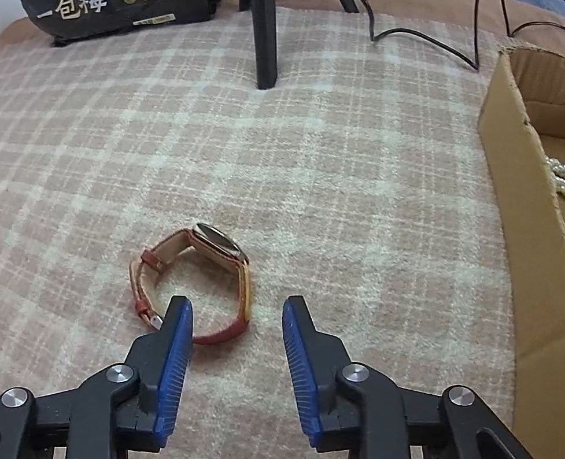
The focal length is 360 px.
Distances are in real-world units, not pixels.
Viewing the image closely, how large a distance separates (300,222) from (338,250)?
25mm

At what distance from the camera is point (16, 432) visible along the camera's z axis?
4.9 cm

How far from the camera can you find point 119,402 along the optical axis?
6.7 centimetres

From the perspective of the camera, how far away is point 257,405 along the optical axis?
5.59 inches

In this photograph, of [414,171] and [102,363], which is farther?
[414,171]

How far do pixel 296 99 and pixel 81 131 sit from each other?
6.66 inches

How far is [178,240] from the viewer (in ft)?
0.561

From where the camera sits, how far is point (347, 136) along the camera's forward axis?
0.209m

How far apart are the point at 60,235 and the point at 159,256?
86 millimetres

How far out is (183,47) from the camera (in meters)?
0.280

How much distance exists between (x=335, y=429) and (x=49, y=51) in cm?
47.5

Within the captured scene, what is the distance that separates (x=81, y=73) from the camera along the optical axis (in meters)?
0.286

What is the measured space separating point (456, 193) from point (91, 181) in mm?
229

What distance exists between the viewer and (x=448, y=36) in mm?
250

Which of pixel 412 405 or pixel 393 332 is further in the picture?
pixel 393 332

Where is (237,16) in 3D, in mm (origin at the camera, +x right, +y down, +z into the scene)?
(-38, -205, 298)

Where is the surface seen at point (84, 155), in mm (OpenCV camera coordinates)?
(-144, -54, 228)

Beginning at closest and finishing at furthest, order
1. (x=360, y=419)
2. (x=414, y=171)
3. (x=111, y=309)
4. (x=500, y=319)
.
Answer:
(x=360, y=419), (x=500, y=319), (x=111, y=309), (x=414, y=171)

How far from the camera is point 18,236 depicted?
20.0 cm

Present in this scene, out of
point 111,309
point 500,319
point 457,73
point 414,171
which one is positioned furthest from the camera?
point 457,73

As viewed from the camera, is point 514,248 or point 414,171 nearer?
point 514,248

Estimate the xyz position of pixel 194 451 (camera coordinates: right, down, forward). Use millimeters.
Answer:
(-36, 100, 133)

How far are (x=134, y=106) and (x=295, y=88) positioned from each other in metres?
0.124
